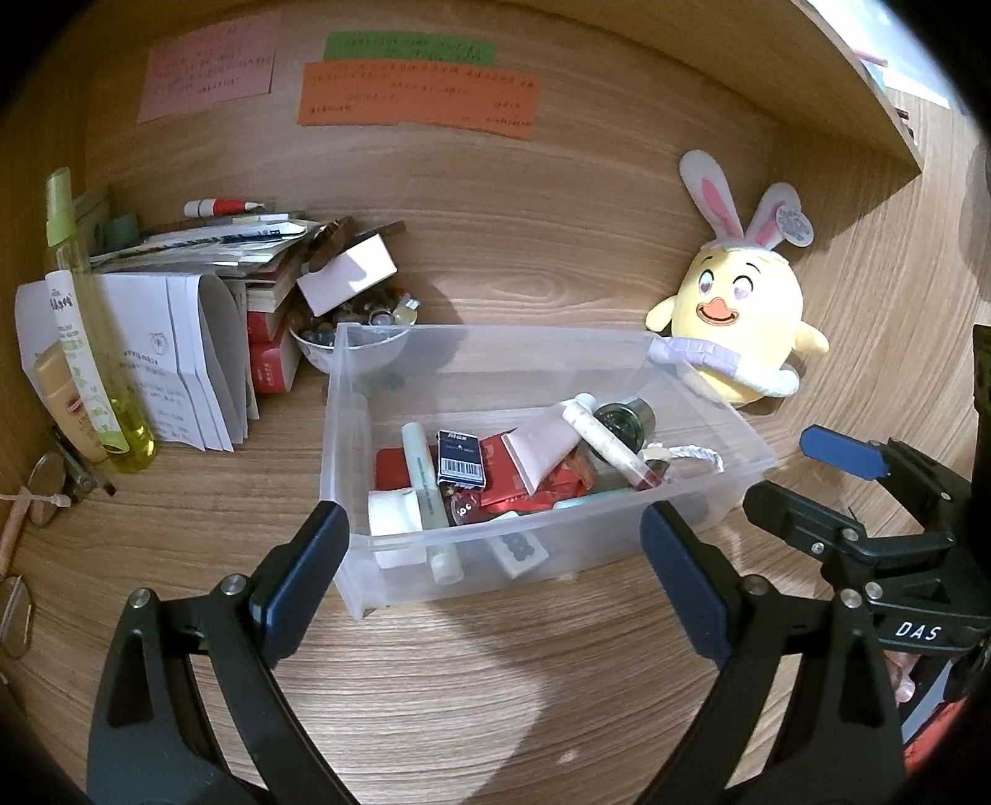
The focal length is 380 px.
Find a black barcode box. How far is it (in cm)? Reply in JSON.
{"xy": [462, 465], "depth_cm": 22.4}
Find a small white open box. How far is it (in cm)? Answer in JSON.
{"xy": [347, 276], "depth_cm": 25.9}
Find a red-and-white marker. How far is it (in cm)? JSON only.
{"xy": [223, 205], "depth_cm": 23.5}
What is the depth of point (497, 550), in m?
0.150
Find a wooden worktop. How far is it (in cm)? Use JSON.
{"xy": [496, 682], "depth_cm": 14.7}
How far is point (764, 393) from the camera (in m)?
0.292
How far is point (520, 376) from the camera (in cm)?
29.9
